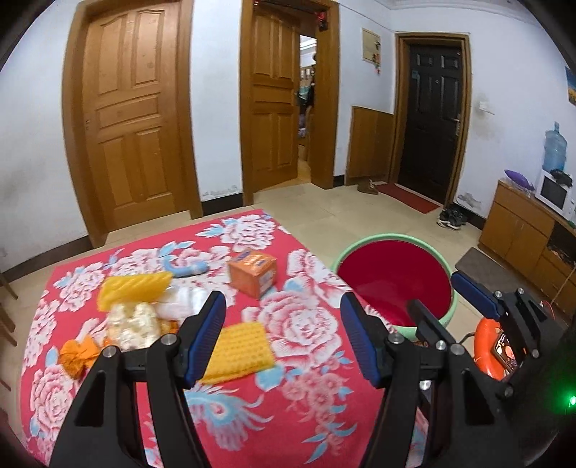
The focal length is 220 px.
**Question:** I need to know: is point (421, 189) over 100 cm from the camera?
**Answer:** Yes.

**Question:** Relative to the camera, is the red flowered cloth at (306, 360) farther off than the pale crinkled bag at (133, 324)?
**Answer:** Yes.

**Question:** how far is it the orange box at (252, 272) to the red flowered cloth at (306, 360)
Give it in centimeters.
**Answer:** Looks like 11.9 cm.

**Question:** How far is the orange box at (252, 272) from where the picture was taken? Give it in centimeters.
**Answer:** It's 26.0 cm away.

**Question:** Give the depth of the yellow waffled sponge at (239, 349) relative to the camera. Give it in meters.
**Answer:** Close to 0.196 m.

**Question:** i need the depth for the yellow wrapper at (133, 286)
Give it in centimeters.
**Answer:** I'd estimate 17.2 cm.

